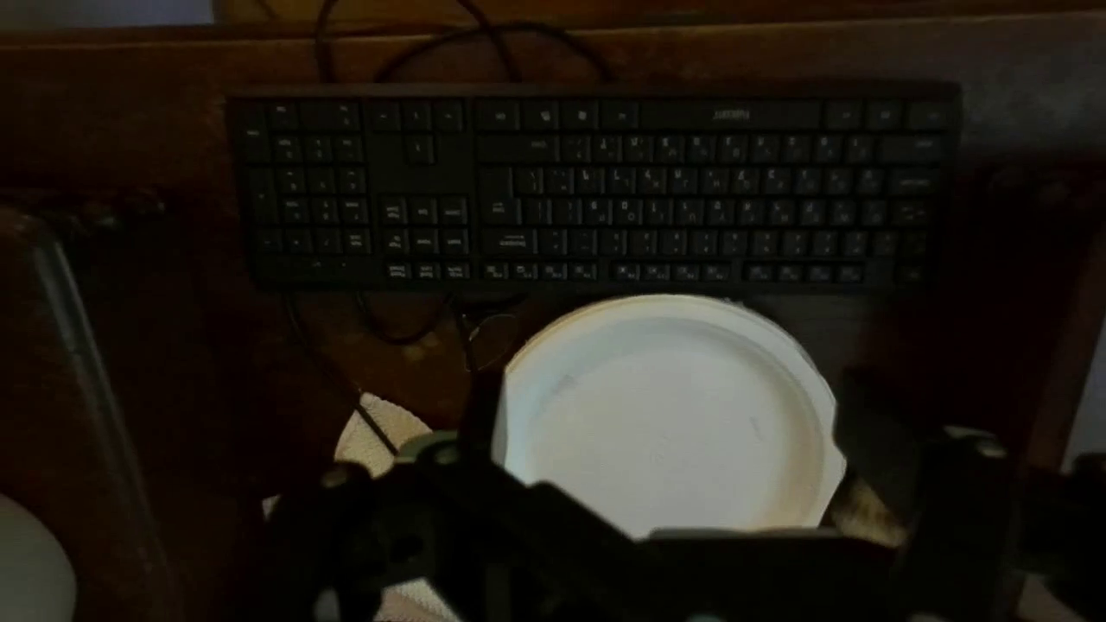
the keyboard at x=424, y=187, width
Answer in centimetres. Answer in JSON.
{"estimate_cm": 12.7}
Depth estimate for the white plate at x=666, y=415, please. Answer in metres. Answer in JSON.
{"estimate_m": 0.438}
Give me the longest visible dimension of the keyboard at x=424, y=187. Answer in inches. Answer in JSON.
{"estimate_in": 17.6}
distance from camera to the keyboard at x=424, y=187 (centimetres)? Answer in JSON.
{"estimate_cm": 40.2}
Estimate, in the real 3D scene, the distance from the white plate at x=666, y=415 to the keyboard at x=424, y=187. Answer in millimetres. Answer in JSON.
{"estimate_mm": 223}
